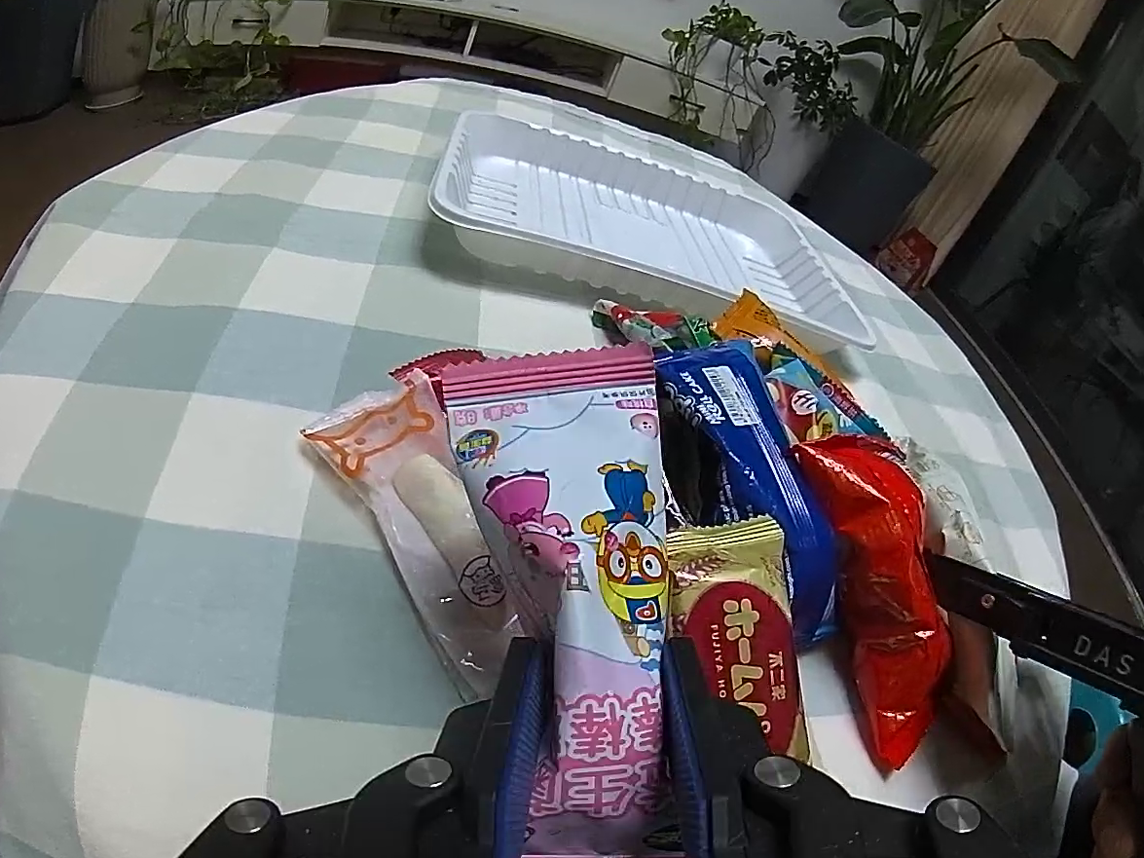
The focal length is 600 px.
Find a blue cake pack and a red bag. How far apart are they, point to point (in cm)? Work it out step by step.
Blue cake pack: pixel (747, 446), depth ~ 20.1 cm
Red bag: pixel (883, 582), depth ~ 19.6 cm
Gap in the image plane ~ 7.0 cm
Depth gap = 20.1 - 19.6 = 0.5 cm
Distance = sqrt(gap in the image plane**2 + depth gap**2) = sqrt(7.0**2 + 0.5**2) = 7.0 cm
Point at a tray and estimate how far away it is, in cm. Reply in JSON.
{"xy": [649, 212], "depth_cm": 42.3}
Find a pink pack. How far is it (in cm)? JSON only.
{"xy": [586, 563], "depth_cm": 11.6}
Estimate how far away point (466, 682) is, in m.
0.164
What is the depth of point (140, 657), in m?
0.128
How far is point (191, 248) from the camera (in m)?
0.229
